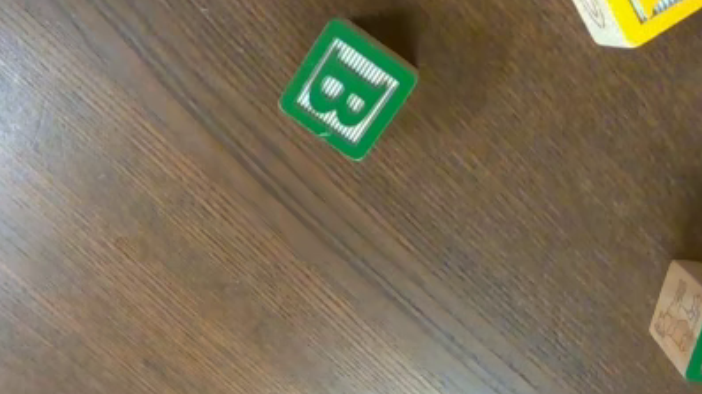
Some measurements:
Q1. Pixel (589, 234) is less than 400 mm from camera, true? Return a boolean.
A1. True

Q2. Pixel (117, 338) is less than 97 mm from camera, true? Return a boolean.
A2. False

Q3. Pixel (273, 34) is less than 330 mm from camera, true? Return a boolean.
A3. True

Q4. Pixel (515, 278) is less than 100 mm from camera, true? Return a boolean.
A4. False

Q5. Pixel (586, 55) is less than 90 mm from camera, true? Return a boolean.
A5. False

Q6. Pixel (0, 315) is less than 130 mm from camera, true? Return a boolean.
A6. False

